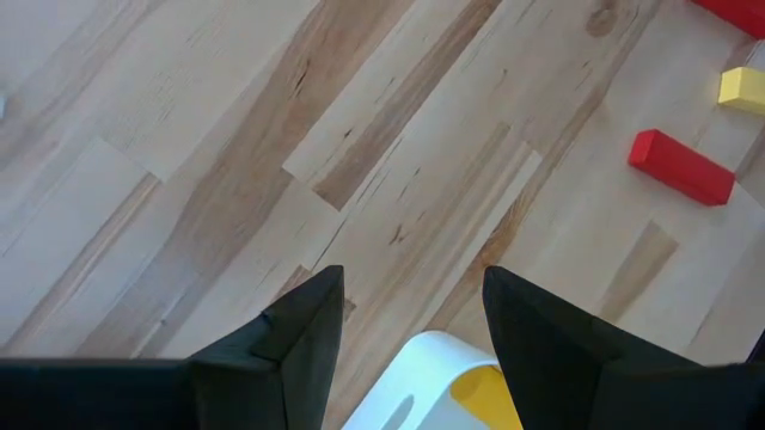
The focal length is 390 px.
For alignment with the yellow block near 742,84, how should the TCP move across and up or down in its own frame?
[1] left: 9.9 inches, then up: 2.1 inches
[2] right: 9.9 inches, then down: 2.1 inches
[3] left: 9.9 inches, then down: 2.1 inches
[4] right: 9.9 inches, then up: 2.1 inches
[4] right: 9.9 inches, then up: 2.1 inches
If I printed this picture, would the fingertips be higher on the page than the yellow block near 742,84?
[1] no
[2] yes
[1] no
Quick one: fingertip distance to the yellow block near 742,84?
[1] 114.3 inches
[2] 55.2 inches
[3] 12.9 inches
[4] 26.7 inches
[3] 12.9 inches
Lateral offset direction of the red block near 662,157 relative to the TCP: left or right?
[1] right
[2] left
[1] right
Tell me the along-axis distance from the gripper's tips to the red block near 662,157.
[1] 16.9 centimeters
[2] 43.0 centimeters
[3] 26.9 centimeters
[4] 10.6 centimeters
[1] 16.9 centimeters
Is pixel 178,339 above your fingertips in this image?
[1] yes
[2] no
[2] no
